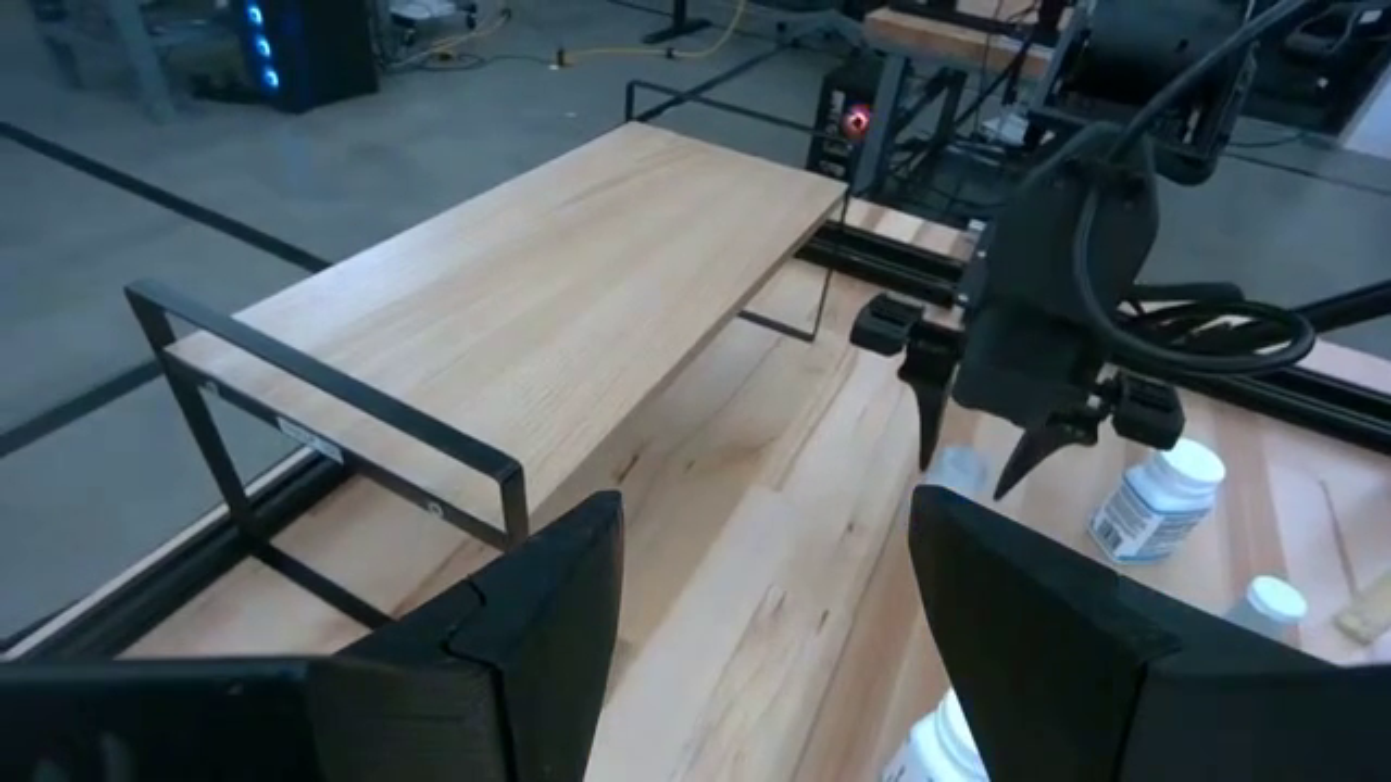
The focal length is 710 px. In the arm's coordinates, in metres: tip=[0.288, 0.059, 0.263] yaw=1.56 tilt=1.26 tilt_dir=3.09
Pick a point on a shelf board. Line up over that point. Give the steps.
Shelf board: at (544, 294)
Spot straight below the gripper: below the image
Gap right in the image ≈ -0.082 m
Gap up in the image ≈ 0.262 m
Image right, in the arm's axes = (cos(yaw), sin(yaw)) = (cos(1.56), sin(1.56)) = (0.011, 1.000)
Image up, in the arm's axes = (-sin(yaw), cos(yaw)) = (-1.000, 0.011)
Move = gap right · image right + gap up · image up = -0.082 · (0.011, 1.000) + 0.262 · (-1.000, 0.011) = (-0.263, -0.079) m
New position = tip + move = (0.288, 0.059) + (-0.263, -0.079) = (0.025, -0.020) m
Length of the move = √((-0.263)² + (-0.079)²) = 0.275 m
Lined up already (within 0.02 m)? 0.275 ≥ 0.02, so no
